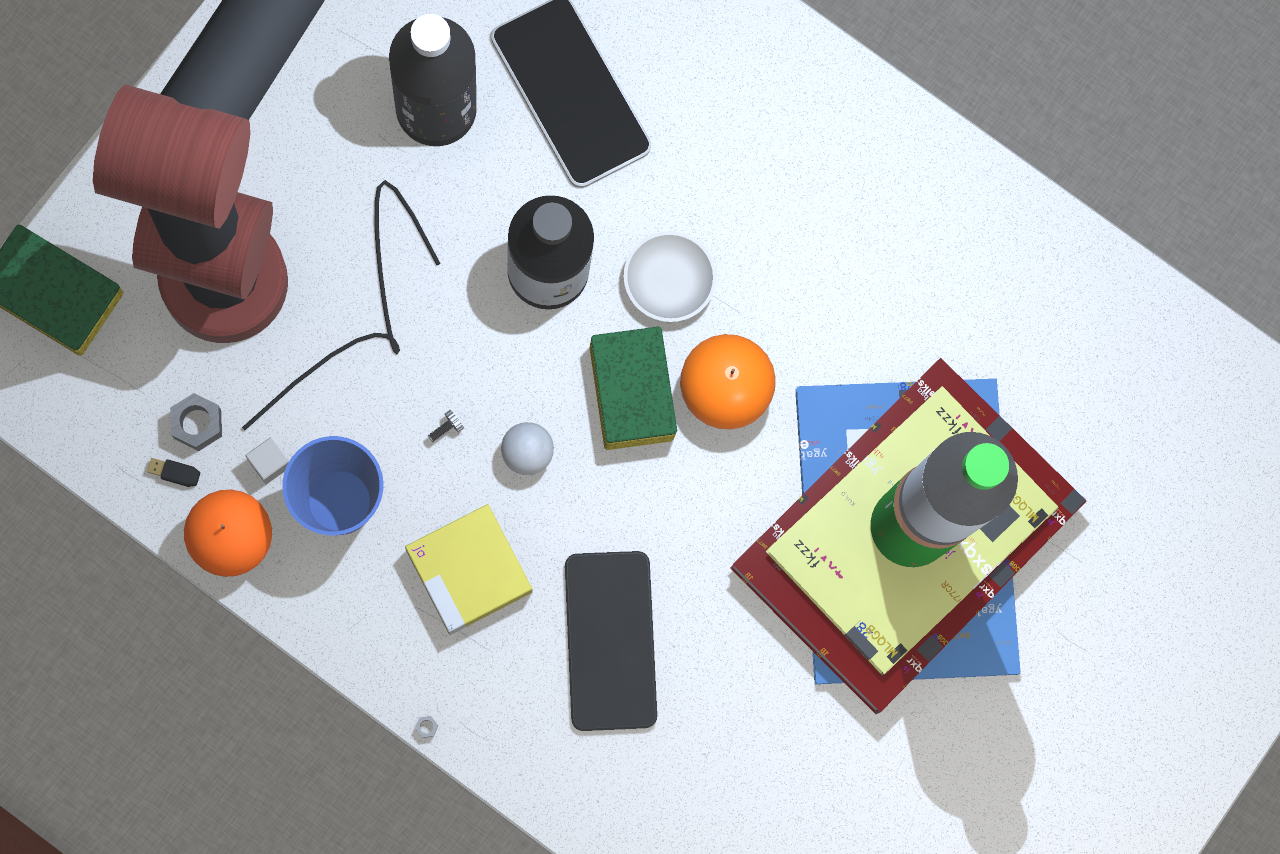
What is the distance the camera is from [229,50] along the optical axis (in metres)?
1.631

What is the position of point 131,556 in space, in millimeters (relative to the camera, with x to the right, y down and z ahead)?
(-604, 154, 2825)

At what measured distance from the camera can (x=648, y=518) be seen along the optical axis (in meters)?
1.939

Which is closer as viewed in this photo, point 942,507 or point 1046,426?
point 942,507

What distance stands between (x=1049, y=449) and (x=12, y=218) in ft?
4.797

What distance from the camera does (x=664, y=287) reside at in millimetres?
1971

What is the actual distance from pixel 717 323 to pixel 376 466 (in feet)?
1.044

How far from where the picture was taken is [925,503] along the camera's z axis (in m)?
1.689

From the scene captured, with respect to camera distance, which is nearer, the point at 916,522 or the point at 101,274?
the point at 916,522

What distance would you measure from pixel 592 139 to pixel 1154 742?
678 millimetres

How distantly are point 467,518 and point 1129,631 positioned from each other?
1.801 feet

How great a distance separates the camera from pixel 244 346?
1945mm

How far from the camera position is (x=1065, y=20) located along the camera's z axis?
3.019m

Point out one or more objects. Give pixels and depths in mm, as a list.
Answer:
- nut [426, 734]: 1888 mm

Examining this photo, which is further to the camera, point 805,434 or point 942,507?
point 805,434

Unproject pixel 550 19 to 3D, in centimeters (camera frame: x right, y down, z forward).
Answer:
(-7.5, -34.4, 200.4)

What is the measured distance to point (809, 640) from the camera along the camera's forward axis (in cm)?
189.3

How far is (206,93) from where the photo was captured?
161.4cm
